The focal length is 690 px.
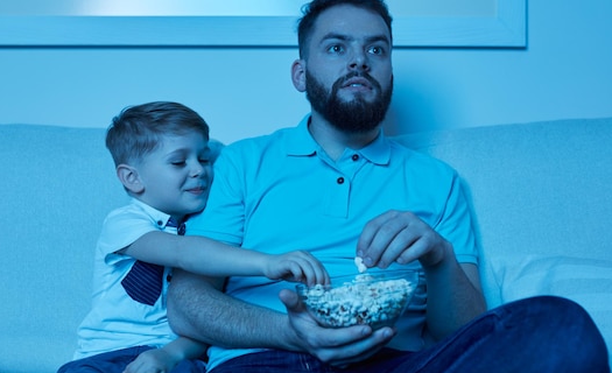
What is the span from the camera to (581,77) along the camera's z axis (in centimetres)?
199

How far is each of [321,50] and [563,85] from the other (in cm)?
79

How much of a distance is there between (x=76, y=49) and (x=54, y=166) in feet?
1.51

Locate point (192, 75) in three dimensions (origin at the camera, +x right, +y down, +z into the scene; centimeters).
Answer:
(-33, -32, 199)

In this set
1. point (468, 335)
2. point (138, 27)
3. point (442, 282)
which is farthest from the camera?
point (138, 27)

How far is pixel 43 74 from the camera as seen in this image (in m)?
2.02

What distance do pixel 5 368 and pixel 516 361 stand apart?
46.8 inches

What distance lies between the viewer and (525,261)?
148 centimetres

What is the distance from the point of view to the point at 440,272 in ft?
4.30

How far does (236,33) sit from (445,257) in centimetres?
98

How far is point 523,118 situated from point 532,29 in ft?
0.84

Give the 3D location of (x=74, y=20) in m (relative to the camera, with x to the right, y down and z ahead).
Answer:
(-0.66, -0.47, 1.98)

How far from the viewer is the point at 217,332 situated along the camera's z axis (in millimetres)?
1356

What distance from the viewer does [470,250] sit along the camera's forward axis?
1.52 m

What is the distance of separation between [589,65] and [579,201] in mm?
582

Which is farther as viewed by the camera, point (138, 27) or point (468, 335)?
point (138, 27)

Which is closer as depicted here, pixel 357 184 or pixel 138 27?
pixel 357 184

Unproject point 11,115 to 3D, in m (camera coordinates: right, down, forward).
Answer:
(-0.87, -0.21, 2.05)

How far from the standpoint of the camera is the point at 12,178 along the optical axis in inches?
67.1

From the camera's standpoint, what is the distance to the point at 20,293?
5.37 feet

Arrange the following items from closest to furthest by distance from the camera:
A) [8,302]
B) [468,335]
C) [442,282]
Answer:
[468,335] → [442,282] → [8,302]

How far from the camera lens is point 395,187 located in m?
1.55
